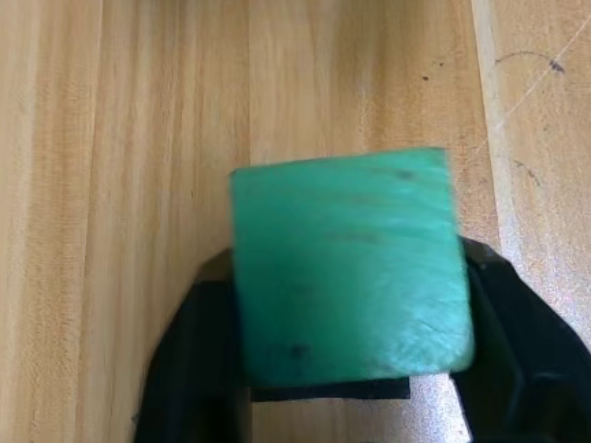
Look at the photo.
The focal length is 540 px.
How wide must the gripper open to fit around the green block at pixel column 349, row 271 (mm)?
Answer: Best guess: 42 millimetres.
